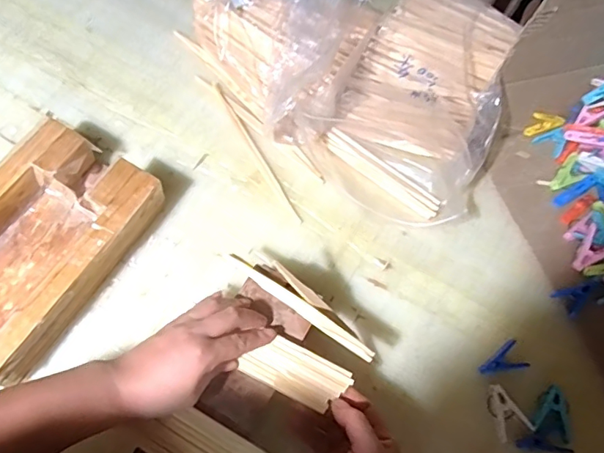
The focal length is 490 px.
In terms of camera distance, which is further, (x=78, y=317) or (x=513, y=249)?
(x=513, y=249)

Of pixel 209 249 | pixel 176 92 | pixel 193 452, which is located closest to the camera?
pixel 193 452

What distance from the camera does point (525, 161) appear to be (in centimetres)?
70.6

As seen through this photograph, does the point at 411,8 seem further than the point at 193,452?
Yes

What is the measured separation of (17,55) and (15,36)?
0.114 feet

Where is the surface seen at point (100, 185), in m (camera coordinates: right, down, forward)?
(-0.232, -0.048, 0.541)

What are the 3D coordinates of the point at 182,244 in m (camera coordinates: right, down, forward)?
(-0.147, 0.022, 0.586)

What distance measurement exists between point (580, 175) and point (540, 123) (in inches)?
3.54

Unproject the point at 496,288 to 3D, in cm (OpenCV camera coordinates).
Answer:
(22.5, 7.3, 61.4)

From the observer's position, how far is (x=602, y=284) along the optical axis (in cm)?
62.5

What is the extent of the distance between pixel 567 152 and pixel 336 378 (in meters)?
0.462

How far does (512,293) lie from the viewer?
61.2 centimetres

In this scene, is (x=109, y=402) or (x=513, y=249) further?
(x=513, y=249)

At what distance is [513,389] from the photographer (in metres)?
0.559

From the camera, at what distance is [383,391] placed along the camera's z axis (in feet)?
1.791

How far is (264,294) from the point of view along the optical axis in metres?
0.510

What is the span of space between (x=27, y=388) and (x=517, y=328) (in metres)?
0.509

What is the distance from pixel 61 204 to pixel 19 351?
0.189 meters

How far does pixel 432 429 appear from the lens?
533 millimetres

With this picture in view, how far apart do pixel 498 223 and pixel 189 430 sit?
1.485 feet

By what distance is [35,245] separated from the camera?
1.793ft

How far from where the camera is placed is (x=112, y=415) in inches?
14.69

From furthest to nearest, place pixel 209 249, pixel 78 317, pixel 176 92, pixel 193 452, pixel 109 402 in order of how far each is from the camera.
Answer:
pixel 176 92, pixel 209 249, pixel 78 317, pixel 193 452, pixel 109 402
